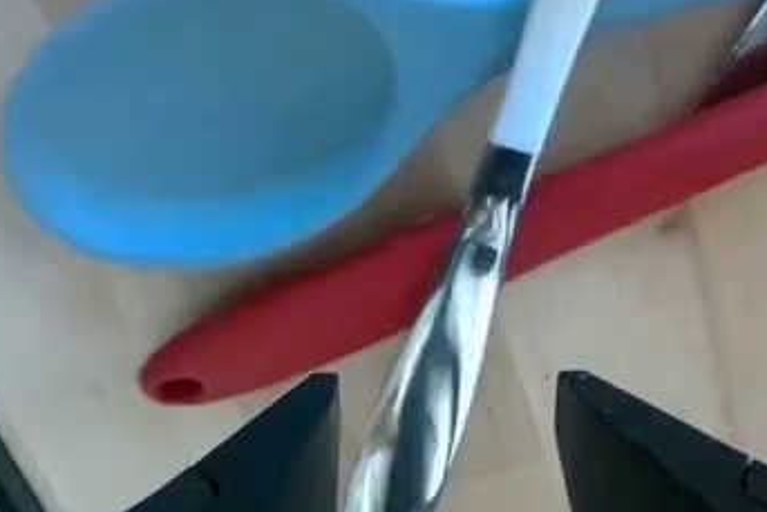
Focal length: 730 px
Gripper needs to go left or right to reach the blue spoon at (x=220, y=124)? left
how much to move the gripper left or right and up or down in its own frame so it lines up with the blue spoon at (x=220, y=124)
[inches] left 1.8 / up 1.4
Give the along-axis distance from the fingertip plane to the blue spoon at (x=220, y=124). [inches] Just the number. 2.0
